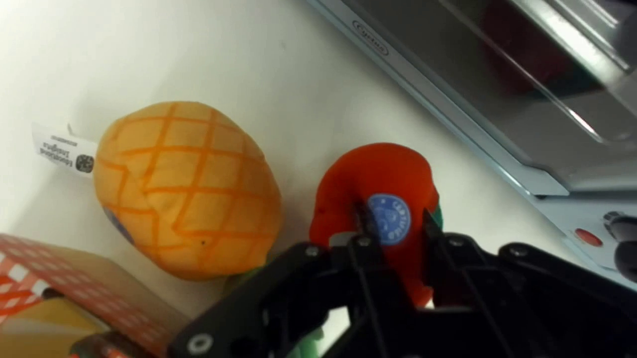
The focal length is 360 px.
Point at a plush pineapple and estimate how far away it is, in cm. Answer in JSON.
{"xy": [186, 189], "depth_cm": 16.0}
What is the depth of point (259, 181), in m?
0.18
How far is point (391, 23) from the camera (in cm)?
17.8
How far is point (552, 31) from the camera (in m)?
0.13
